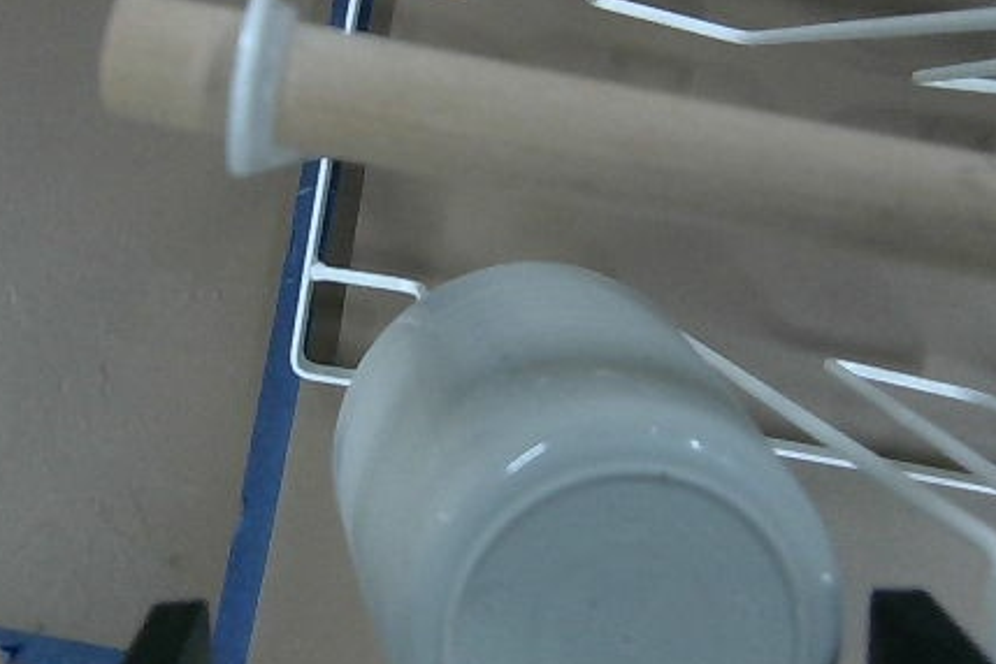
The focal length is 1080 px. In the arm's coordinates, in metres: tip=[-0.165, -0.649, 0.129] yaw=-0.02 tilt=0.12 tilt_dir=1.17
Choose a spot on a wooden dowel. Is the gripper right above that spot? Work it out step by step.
Wooden dowel: pixel (367, 100)
Going straight down, the gripper lands at: (532, 618)
Offset right in the picture ≈ -0.020 m
Offset up in the picture ≈ 0.071 m
Picture right, in the arm's axes = (cos(yaw), sin(yaw)) = (cos(-0.02), sin(-0.02)) = (1.000, -0.020)
Picture up, in the arm's axes = (-sin(yaw), cos(yaw)) = (0.020, 1.000)
Move = offset right × picture right + offset up × picture up = -0.020 × (1.000, -0.020) + 0.071 × (0.020, 1.000) = (-0.019, 0.071) m
Goal = tip + move = (-0.165, -0.649) + (-0.019, 0.071) = (-0.184, -0.578) m
Distance to move = √((-0.019)² + 0.071²) = 0.073 m
Lined up (within 0.02 m)? 0.073 ≥ 0.02, so no
